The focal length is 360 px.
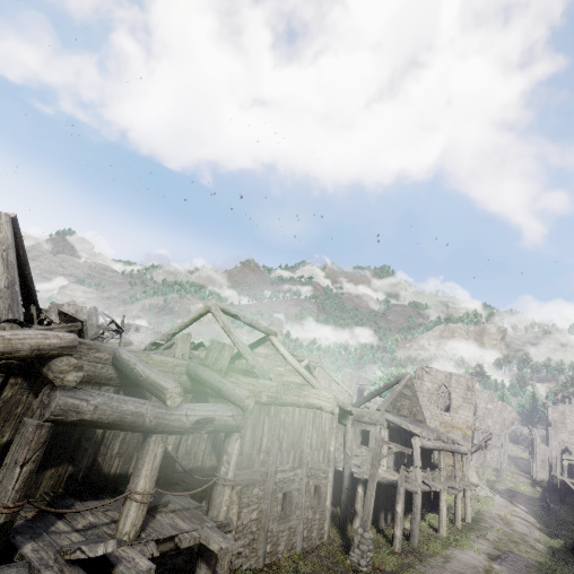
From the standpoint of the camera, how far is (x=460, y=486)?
83.6ft

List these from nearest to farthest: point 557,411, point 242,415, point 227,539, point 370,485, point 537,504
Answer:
point 227,539 < point 242,415 < point 370,485 < point 537,504 < point 557,411

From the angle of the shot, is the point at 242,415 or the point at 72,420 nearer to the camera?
the point at 72,420

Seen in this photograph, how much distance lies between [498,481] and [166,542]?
52.8 metres

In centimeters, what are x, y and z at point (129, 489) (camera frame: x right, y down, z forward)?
(-286, 365, 677)

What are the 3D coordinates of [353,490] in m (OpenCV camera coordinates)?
(3.91, 12.14, 22.77)

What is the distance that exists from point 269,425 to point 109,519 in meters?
7.07

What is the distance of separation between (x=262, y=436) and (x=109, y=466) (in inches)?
230

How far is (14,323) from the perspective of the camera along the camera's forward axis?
7.42 metres

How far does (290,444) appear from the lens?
14725mm

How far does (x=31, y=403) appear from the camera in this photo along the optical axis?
727 cm

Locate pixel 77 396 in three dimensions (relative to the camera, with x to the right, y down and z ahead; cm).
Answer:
(-338, 174, 588)

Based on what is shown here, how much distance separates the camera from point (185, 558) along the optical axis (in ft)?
33.9

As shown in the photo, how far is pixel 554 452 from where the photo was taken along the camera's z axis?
176ft

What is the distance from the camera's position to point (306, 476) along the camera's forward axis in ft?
51.4

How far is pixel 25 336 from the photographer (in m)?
5.48

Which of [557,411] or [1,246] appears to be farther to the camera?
[557,411]

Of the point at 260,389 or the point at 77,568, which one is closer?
the point at 77,568

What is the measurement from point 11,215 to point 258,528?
1293cm

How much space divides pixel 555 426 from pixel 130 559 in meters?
71.0

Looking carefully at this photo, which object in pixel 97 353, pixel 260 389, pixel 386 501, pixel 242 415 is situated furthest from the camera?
pixel 386 501

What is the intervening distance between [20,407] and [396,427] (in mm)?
22316

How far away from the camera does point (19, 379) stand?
712cm
